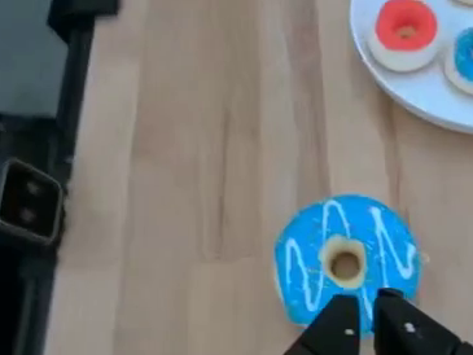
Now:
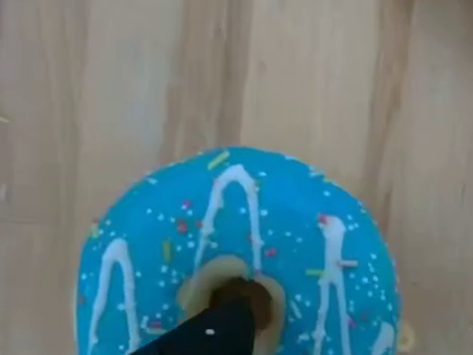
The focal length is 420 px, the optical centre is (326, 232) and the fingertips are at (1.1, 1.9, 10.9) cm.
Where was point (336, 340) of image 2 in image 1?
[390, 254]
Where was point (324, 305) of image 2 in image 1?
[380, 241]
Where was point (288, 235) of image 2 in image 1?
[358, 219]
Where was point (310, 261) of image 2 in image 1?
[369, 225]
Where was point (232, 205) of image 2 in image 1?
[332, 213]
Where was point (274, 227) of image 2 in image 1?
[351, 217]
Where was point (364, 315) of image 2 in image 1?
[398, 240]
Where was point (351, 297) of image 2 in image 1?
[390, 234]
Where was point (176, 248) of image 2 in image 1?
[315, 234]
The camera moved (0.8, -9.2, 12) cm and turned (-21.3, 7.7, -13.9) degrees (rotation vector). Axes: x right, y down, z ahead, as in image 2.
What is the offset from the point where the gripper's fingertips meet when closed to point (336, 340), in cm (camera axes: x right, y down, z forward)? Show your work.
Same point in image 1: (390, 254)
Lens distortion: small
With the camera's turn undone = (390, 254) rotated by (21.3, -7.7, 13.9) degrees = (347, 104)
Shift in y = 104 - 340 = -236 px
Pixels from centre = 104 - 232 = -128 px
Depth = (focal length * move down - pixels from centre * move ahead) / shift = (420 * (-9.2) - (-128) * 12) / (-236) = (-3864 - (-1536)) / (-236) = -2328 / (-236) = 9.9 cm
Right of the camera = (x - centre x) * depth / focal length = (336 - 326) * 9.9 / 420 = 0.2 cm
Down from the camera = (y - centre y) * depth / focal length = (340 - 232) * 9.9 / 420 = 2.5 cm
From the fingertips = (right, down, depth) - fingertips = (0.2, 2.5, 9.9) - (1.1, 1.9, 10.9) = (-0.9, 0.6, -1.0) cm
Would closing now pinch that exact spot? yes
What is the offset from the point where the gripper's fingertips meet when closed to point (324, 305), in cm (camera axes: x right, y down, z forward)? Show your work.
Same point in image 1: (380, 241)
Lens distortion: small
With the camera's turn undone = (380, 241) rotated by (21.3, -7.7, 13.9) degrees = (340, 87)
Shift in y = 87 - 305 = -218 px
Pixels from centre = 87 - 232 = -145 px
Depth = (focal length * move down - pixels from centre * move ahead) / shift = (420 * (-9.2) - (-145) * 12) / (-218) = (-3864 - (-1740)) / (-218) = -2124 / (-218) = 9.7 cm
Right of the camera = (x - centre x) * depth / focal length = (324 - 326) * 9.7 / 420 = 0.0 cm
Down from the camera = (y - centre y) * depth / focal length = (305 - 232) * 9.7 / 420 = 1.7 cm
From the fingertips = (right, down, depth) - fingertips = (0.0, 1.7, 9.7) - (1.1, 1.9, 10.9) = (-1.1, -0.2, -1.2) cm
Would closing now pinch that exact spot? yes
